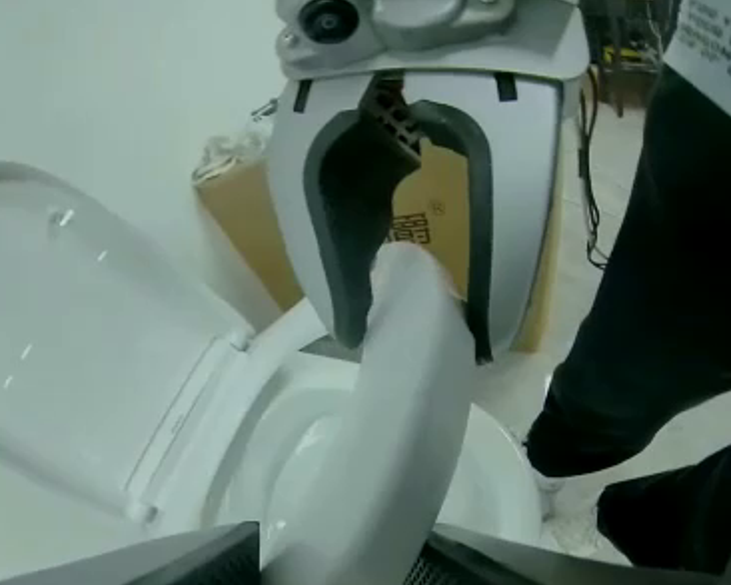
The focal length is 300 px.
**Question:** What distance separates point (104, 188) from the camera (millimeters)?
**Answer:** 541 millimeters

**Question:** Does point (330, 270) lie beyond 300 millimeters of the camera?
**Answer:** No

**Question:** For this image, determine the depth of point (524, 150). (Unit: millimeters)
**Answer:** 85 millimeters

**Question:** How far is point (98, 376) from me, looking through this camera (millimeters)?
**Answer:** 328 millimeters

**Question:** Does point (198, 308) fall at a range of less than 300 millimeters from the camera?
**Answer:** No

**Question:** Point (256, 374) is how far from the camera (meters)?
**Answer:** 0.463 meters

